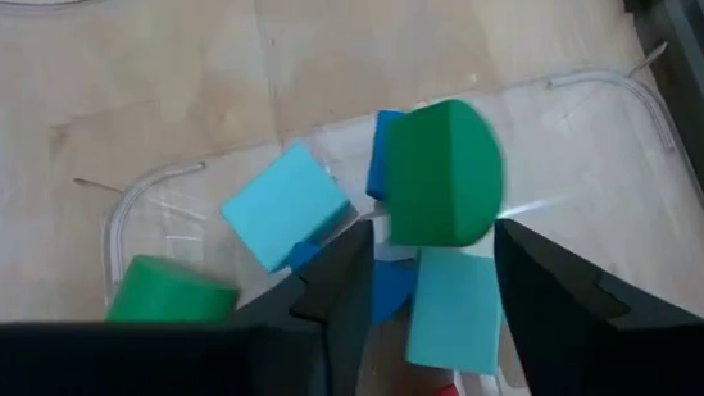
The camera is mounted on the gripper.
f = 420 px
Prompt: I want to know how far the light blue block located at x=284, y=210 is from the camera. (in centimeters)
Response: 14.2 centimeters.

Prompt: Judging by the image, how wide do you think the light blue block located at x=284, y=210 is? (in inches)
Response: 1.4 inches.

